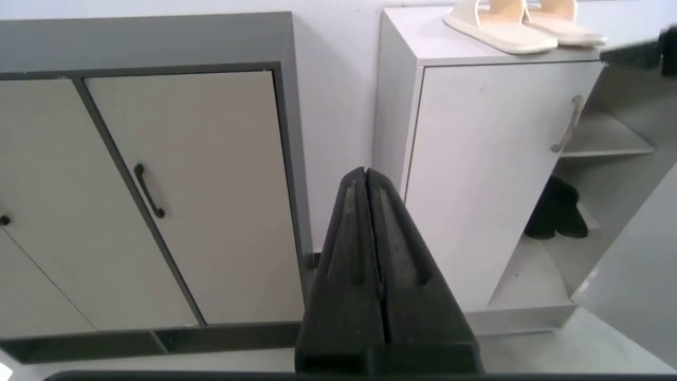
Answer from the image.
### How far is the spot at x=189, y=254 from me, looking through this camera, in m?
Maybe 0.627 m.

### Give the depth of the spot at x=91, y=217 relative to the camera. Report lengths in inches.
21.9 in.

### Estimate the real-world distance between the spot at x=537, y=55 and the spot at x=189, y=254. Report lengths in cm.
approx 62.9 cm

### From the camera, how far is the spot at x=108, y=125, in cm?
Approximately 45.1 cm.

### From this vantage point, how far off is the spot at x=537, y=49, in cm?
41.6 cm from the camera.

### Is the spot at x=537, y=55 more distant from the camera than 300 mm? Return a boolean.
True

